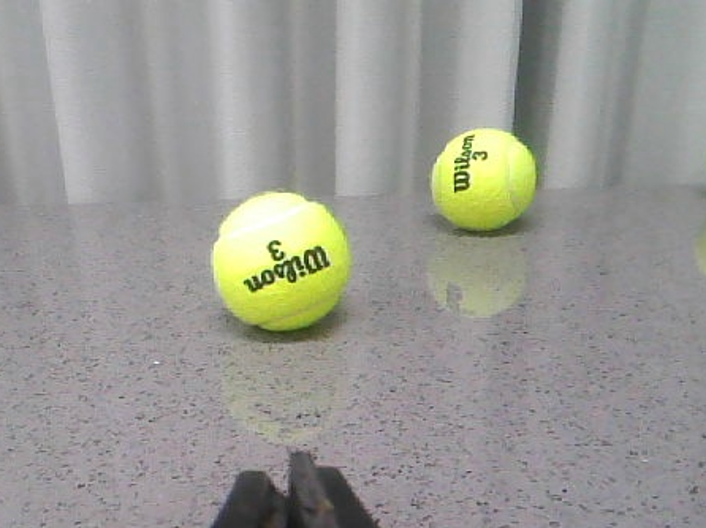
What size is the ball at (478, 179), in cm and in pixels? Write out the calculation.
Physical size ≈ 6.7 cm
Opposite edges: (431, 179), (535, 179)
Apparent size = 535 − 431 = 104 px
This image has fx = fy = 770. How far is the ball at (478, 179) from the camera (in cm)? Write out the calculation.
Depth = focal length × physical size / apparent size = 770 × 6.7 / 104 = 49.6 cm
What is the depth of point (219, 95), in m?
0.624
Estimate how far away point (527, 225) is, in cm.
55.2
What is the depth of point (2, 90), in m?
0.634
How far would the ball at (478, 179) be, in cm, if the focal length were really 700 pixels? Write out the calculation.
Depth = focal length × physical size / apparent size = 700 × 6.7 / 104 = 45.1 cm
